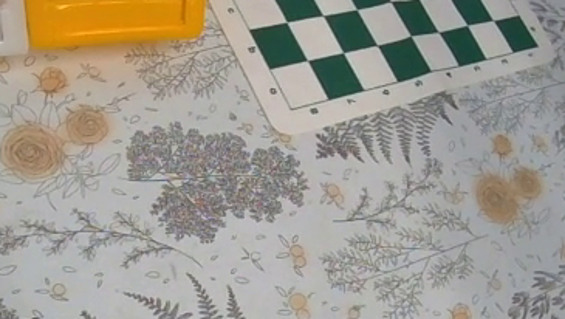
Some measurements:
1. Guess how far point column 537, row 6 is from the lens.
About 705 millimeters.
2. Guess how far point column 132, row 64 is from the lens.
About 479 millimeters.
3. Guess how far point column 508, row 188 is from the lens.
About 572 millimeters.
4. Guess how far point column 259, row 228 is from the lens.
About 458 millimeters.
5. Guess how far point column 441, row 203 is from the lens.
About 534 millimeters.
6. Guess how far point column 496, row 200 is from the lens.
About 559 millimeters.
